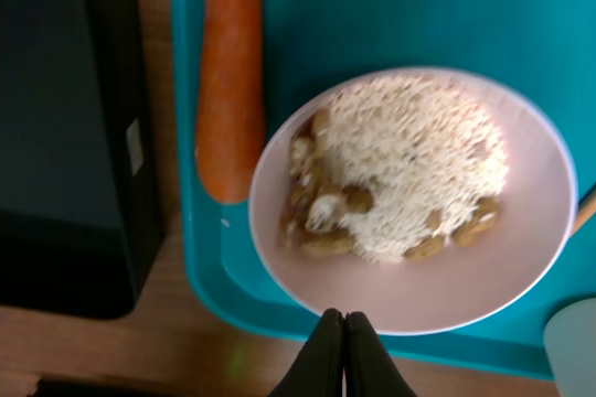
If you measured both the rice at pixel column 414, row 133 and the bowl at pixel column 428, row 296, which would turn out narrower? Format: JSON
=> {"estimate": "rice"}
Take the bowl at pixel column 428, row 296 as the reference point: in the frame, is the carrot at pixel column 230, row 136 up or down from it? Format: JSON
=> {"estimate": "up"}
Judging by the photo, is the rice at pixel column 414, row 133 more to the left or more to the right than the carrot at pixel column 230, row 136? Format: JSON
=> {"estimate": "right"}
